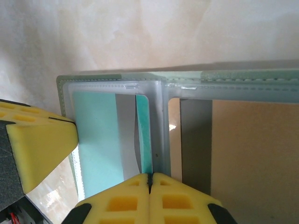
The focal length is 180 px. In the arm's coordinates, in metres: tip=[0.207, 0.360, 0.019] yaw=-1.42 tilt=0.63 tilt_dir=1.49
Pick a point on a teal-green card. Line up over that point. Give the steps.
Teal-green card: pixel (95, 140)
Going straight down, the gripper lands at: (155, 179)
Gap right in the image ≈ -0.044 m
Gap up in the image ≈ 0.010 m
Image right, in the arm's axes = (cos(yaw), sin(yaw)) = (cos(-1.42), sin(-1.42)) = (0.150, -0.989)
Image up, in the arm's axes = (-sin(yaw), cos(yaw)) = (0.989, 0.150)
Move = gap right · image right + gap up · image up = -0.044 · (0.150, -0.989) + 0.010 · (0.989, 0.150) = (0.003, 0.045) m
Goal = tip + move = (0.207, 0.360) + (0.003, 0.045) = (0.210, 0.405) m
Distance to move = √(0.003² + 0.045²) = 0.045 m
Lined up before the move (within 0.02 m)? 0.045 ≥ 0.02, so no
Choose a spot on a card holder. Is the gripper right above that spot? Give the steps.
Card holder: pixel (233, 77)
Going straight down, the gripper lands at: (155, 179)
Gap right in the image ≈ 0.032 m
Gap up in the image ≈ 0.055 m
Image right, in the arm's axes = (cos(yaw), sin(yaw)) = (cos(-1.42), sin(-1.42)) = (0.150, -0.989)
Image up, in the arm's axes = (-sin(yaw), cos(yaw)) = (0.989, 0.150)
Move = gap right · image right + gap up · image up = 0.032 · (0.150, -0.989) + 0.055 · (0.989, 0.150) = (0.059, -0.023) m
Goal = tip + move = (0.207, 0.360) + (0.059, -0.023) = (0.266, 0.337) m
Distance to move = √(0.059² + (-0.023)²) = 0.063 m
Lined up (within 0.02 m)? 0.063 ≥ 0.02, so no
